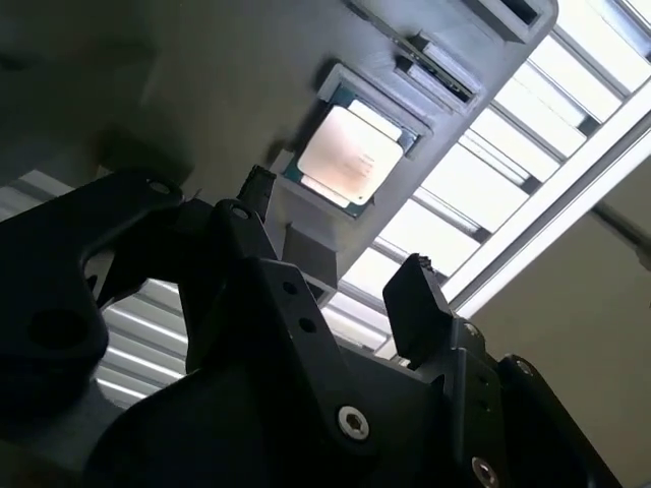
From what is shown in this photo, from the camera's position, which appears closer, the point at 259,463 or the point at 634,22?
the point at 259,463

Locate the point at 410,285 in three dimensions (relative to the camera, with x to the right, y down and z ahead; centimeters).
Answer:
(3.1, 1.5, 14.5)

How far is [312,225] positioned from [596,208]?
0.41 meters

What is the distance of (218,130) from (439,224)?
0.450 feet

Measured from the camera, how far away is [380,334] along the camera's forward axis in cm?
29.0

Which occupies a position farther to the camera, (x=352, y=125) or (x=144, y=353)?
(x=144, y=353)

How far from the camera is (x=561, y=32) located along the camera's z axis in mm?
188

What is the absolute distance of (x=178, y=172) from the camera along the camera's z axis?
0.708ft

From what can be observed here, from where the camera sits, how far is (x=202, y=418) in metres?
0.06

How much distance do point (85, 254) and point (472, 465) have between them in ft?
0.25

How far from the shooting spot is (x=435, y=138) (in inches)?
8.03

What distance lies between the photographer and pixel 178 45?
183 millimetres

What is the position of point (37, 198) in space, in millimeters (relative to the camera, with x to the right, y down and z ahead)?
(-165, -26, 229)

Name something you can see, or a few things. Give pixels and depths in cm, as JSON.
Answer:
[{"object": "cpu", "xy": [350, 156], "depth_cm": 19.6}]

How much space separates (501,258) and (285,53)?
17.9cm

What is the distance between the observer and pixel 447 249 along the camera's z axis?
252 millimetres

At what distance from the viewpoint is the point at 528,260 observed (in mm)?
255

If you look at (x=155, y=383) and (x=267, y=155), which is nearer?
(x=267, y=155)
